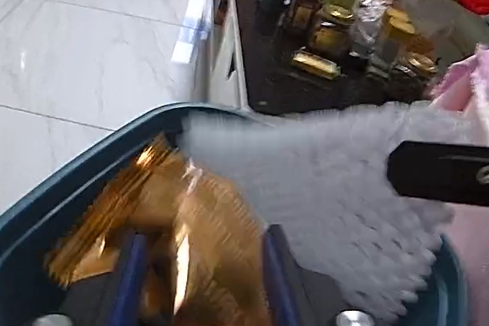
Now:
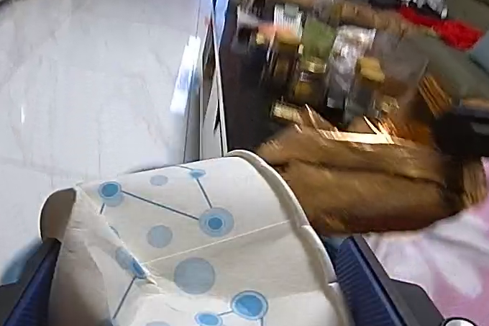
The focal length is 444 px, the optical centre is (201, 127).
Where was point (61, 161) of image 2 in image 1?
[60, 106]
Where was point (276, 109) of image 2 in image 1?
[297, 55]
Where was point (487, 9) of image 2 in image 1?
out of view
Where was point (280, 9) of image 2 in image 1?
out of view
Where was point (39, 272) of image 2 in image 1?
on the gripper
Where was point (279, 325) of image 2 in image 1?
out of view
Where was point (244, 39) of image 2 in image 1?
out of view
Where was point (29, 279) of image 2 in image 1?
on the gripper
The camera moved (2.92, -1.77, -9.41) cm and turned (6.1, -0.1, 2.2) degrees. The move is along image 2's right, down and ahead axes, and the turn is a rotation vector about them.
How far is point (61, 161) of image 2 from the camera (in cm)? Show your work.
Match in image 1: (60, 106)
Lens distortion: too large to triangulate
Estimated depth ≈ 135.8 cm
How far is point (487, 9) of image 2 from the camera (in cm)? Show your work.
Match in image 1: out of view, so can't triangulate
Estimated depth ≈ 229.1 cm
